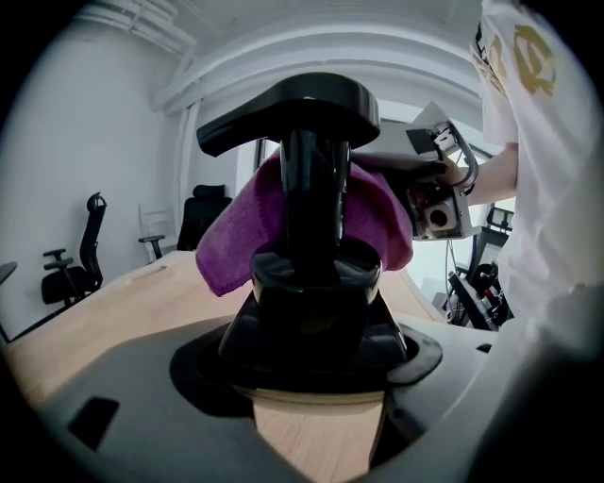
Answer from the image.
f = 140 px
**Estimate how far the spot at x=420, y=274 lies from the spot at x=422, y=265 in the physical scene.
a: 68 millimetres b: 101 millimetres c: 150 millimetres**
b

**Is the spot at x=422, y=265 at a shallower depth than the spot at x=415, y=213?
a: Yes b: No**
b

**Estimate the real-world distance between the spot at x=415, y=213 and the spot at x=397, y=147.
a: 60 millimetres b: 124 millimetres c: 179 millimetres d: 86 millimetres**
d

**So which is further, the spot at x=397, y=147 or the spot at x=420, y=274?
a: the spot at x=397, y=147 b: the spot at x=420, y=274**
b

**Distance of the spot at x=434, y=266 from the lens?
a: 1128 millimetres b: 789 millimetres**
a

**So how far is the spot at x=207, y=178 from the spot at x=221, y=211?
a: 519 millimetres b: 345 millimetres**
a

